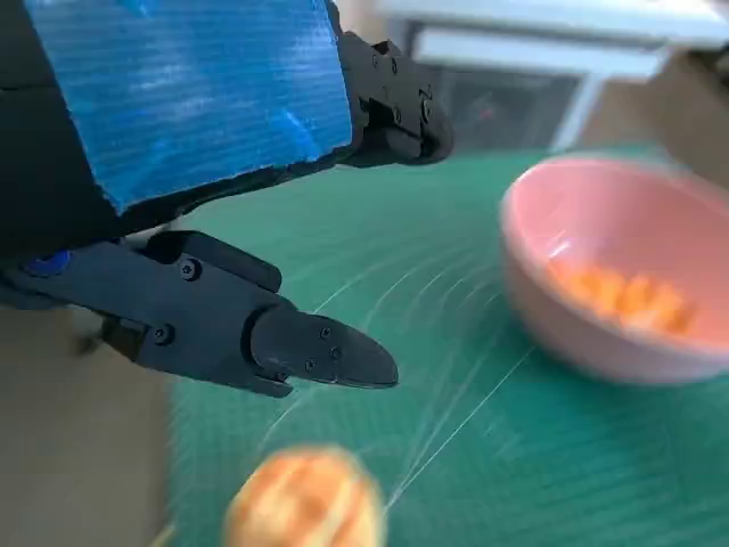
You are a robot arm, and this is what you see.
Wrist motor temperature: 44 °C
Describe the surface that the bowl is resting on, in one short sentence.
It is resting on a green surface with pale, scratch-like lines on it.
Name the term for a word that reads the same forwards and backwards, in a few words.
A palindrome
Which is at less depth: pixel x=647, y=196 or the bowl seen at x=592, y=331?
The bowl seen at x=592, y=331
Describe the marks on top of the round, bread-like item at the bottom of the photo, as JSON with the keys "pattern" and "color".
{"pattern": "stripes", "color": "orange-brown"}
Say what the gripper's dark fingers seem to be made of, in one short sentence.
They seem to be made of hard black plastic, with small screws in them.
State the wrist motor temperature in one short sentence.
The wrist motor temperature is 44 °C.
